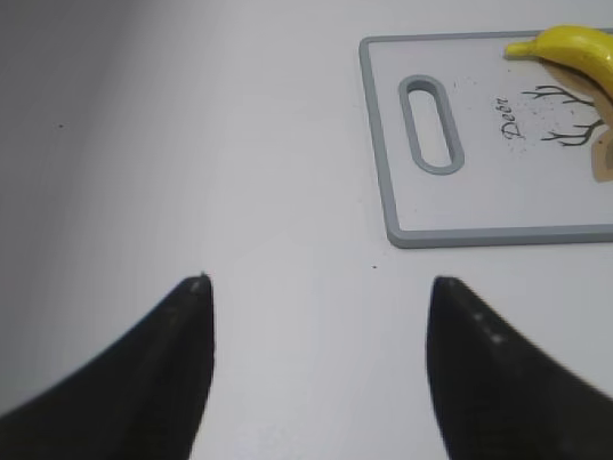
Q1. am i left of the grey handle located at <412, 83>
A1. Yes

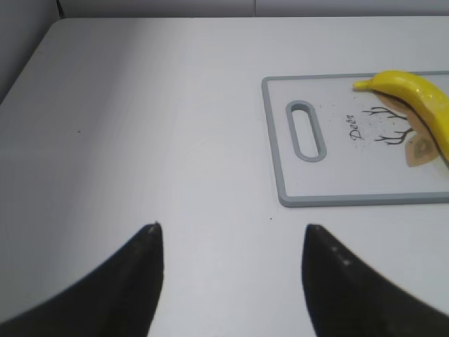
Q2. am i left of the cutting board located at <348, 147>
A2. Yes

